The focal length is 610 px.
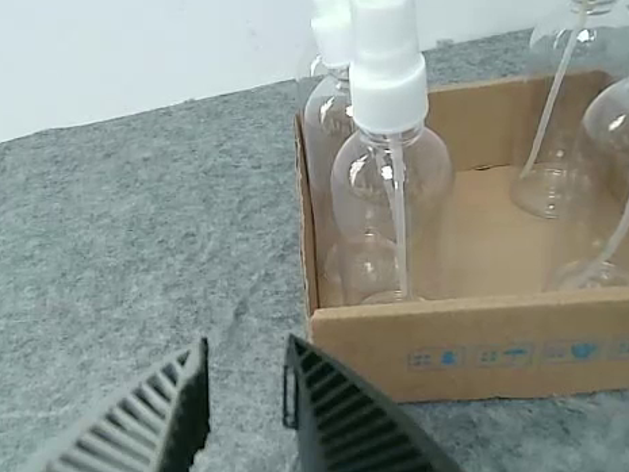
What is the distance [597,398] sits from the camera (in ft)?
0.85

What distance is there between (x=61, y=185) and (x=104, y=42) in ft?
0.40

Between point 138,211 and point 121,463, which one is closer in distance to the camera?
point 121,463

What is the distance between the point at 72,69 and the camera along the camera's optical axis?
0.47 metres

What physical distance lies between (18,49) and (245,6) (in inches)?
6.87

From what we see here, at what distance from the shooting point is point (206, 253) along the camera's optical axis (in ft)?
1.17

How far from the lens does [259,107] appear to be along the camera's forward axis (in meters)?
0.47

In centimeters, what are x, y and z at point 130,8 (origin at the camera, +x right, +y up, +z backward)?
(-13.7, 17.0, -45.2)

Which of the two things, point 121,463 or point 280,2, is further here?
point 280,2

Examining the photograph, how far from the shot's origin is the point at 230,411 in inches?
10.79

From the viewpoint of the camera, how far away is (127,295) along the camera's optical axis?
339 millimetres

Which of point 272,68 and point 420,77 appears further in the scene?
point 272,68

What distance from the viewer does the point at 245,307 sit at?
1.054 ft

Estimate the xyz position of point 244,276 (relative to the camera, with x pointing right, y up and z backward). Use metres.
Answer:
(-0.039, -0.023, -0.339)

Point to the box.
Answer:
[516, 348]

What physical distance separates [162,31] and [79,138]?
10.5cm

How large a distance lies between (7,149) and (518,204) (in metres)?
0.38

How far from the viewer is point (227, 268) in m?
0.34
